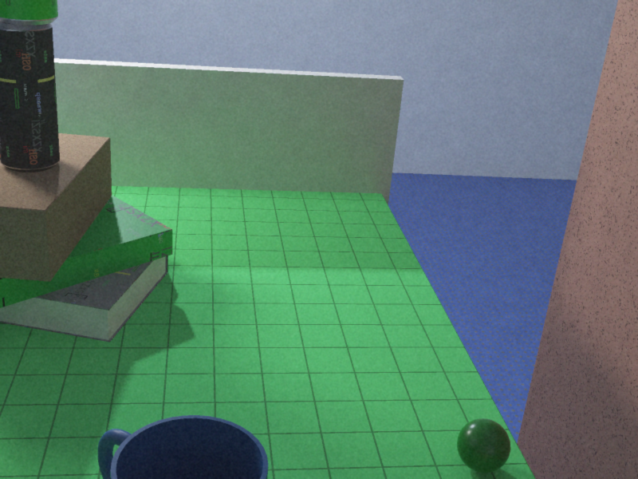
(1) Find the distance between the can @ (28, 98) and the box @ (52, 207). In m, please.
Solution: about 0.106m
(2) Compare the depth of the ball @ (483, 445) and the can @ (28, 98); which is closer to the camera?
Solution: the ball
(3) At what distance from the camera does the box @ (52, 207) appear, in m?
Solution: about 0.677m
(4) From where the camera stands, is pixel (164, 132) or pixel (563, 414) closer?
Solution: pixel (164, 132)
